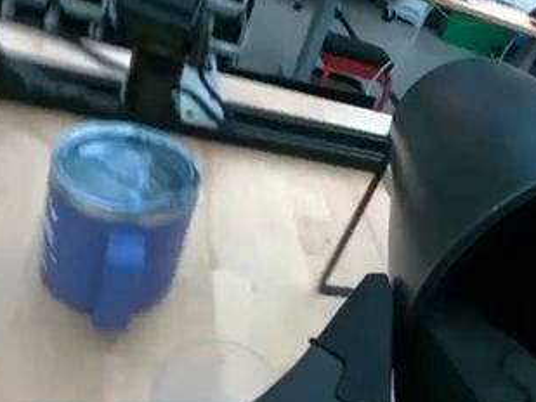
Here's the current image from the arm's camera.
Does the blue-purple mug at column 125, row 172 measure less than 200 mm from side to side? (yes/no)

yes

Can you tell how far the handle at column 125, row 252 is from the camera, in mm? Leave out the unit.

350

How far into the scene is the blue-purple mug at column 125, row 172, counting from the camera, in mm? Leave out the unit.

384

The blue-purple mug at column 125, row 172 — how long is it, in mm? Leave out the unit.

142

